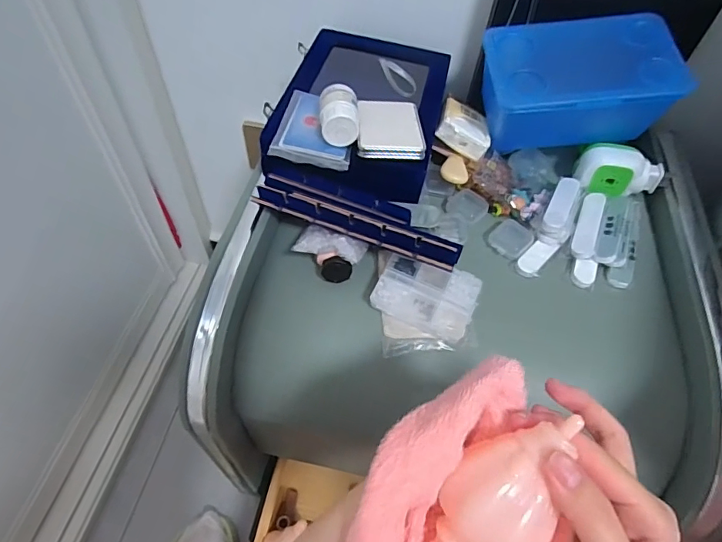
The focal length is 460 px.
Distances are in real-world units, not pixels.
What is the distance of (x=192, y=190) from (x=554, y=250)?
61.1 cm

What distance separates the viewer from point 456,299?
38.2 cm

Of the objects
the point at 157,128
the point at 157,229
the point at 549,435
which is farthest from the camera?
the point at 157,229

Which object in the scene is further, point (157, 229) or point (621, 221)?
point (157, 229)

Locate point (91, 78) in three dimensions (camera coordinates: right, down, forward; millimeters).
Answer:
(-333, -237, 563)

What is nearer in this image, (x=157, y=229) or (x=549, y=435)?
(x=549, y=435)

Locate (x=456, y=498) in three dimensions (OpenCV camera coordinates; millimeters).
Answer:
(42, 100, 201)

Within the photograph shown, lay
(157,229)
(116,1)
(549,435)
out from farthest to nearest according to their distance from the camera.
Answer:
(157,229) → (116,1) → (549,435)

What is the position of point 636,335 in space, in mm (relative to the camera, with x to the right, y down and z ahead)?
(238, 56, 394)

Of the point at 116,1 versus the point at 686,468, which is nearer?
the point at 686,468

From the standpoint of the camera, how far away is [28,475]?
633 millimetres

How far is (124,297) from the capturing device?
76.5 cm

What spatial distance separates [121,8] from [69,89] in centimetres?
11.4

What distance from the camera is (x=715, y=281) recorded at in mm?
405

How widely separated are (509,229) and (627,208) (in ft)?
0.406

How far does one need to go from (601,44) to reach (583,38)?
0.017 metres

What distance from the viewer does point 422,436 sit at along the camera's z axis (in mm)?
199

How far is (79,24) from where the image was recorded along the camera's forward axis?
0.522 metres

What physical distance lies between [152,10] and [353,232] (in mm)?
429

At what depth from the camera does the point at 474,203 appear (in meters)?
0.462

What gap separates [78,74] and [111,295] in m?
0.342

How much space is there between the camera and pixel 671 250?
43.8 cm

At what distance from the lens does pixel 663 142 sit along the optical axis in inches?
19.87
